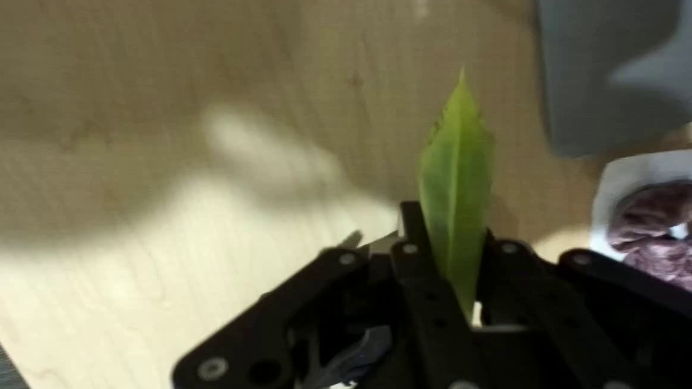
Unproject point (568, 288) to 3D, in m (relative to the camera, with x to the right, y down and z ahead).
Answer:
(0.052, 0.022, 0.101)

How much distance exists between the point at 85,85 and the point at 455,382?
227mm

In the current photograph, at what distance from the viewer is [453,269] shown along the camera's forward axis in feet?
0.427

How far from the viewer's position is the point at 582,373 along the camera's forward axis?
74 millimetres

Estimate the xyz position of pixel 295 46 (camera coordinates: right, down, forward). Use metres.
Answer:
(-0.026, -0.078, 0.231)

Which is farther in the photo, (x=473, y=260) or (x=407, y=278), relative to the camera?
(x=473, y=260)

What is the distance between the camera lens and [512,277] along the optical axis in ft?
0.377

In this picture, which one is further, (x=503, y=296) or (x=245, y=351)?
(x=503, y=296)

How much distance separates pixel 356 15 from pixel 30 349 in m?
0.272

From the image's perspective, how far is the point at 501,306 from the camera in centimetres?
12.4

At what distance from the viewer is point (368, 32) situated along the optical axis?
0.769 ft

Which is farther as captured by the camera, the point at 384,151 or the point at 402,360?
the point at 384,151

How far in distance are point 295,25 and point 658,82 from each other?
0.224 metres

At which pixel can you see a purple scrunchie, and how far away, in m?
(674, 231), 0.276 m

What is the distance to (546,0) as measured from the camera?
24.0 cm

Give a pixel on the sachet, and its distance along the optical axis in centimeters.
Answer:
(457, 172), 12.6 centimeters

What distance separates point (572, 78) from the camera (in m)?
0.257

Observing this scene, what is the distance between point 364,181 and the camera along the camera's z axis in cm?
26.5

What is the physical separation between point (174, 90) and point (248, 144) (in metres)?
0.046
